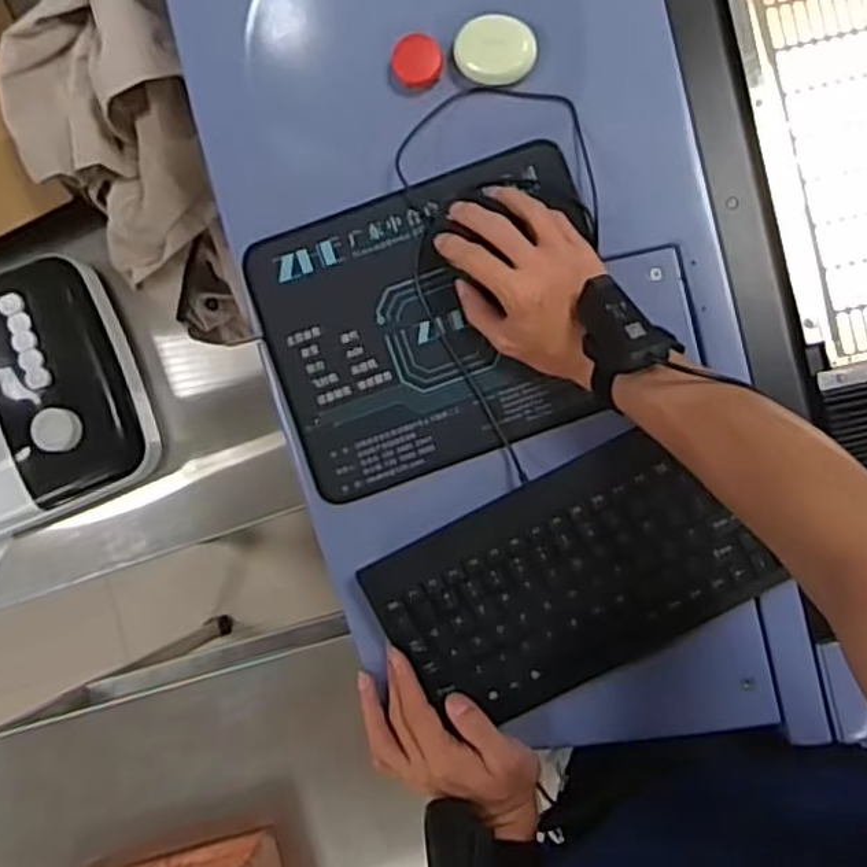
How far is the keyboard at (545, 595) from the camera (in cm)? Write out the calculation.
Edge pixels: (411, 663), (718, 503)
Actual span ≈ 25.0 cm
Span in pixels = √((718 − 411)² + (663 − 503)²) = 346 px
Focal length ≈ 800 px
Depth = focal length × actual span ÷ span in pixels = 800 × 25.0 ÷ 346 = 57.8 cm
